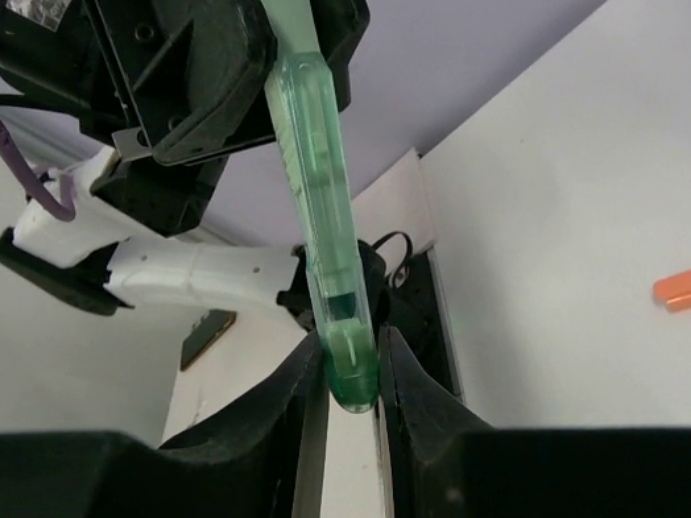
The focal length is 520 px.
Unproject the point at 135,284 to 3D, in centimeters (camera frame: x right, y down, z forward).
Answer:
(-18.7, 2.3, 47.3)

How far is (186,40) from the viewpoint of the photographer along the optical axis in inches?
5.76

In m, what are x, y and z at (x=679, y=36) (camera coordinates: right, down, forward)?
(0.288, -0.192, 0.434)

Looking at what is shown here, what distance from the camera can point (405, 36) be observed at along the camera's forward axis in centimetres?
58.6

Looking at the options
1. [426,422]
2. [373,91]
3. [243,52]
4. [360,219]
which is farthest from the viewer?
[360,219]

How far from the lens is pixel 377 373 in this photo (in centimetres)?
11.5

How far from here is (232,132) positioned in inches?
6.08

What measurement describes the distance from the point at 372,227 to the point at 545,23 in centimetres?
30.9

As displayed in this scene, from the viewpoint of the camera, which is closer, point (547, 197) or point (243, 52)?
point (243, 52)

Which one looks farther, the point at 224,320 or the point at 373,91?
the point at 224,320

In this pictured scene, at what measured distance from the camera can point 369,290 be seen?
424 millimetres

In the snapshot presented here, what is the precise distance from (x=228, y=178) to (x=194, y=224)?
411mm

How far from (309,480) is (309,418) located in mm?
11

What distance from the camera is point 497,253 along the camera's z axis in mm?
483

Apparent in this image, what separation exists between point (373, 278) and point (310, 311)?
5.8 cm

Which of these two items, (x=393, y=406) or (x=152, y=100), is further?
(x=152, y=100)

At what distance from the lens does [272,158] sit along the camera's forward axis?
2.303 ft

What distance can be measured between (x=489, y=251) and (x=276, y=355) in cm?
35.0

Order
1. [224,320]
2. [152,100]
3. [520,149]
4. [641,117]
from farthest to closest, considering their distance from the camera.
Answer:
[224,320], [520,149], [641,117], [152,100]

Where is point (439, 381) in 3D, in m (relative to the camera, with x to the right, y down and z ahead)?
(0.083, 0.107, 0.450)

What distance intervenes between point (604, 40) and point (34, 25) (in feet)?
1.612

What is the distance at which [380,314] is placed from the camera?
43.9cm

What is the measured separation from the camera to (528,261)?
17.70 inches
